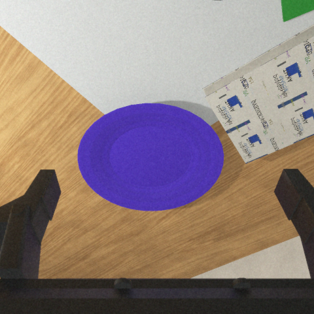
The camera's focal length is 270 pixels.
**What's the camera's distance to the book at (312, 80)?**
37 centimeters.

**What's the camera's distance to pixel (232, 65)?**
38 centimeters.

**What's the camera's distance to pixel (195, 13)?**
34 centimeters.

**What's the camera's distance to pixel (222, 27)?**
35 centimeters.

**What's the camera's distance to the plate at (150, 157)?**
49 centimeters.

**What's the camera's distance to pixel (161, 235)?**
68 centimeters.

